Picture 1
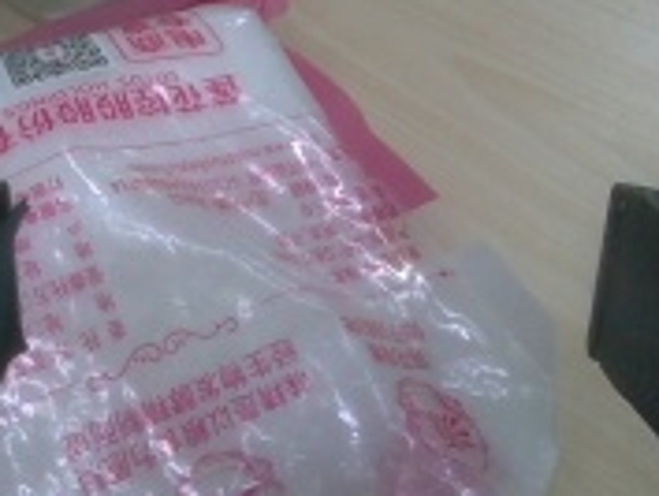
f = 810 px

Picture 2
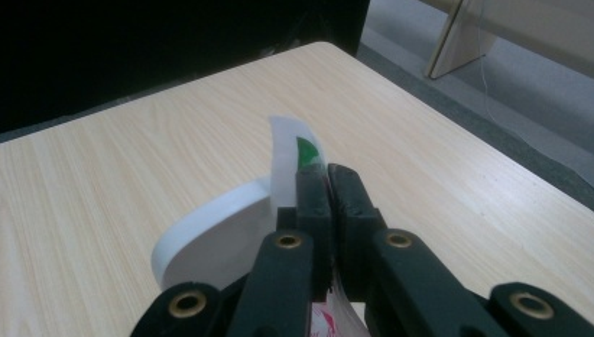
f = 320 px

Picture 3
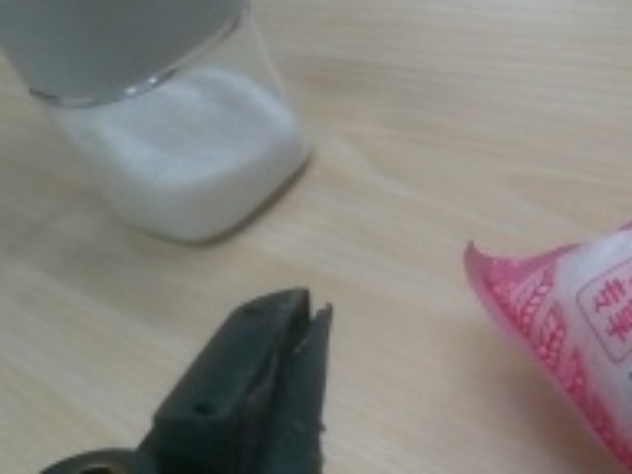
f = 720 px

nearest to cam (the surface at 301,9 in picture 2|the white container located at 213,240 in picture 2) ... the white container located at 213,240 in picture 2
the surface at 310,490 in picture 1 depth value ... 14.4 cm
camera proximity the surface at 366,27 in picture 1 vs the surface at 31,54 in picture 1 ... the surface at 31,54 in picture 1
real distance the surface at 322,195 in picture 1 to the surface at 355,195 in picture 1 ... 0.7 cm
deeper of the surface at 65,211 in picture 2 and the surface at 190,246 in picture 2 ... the surface at 65,211 in picture 2
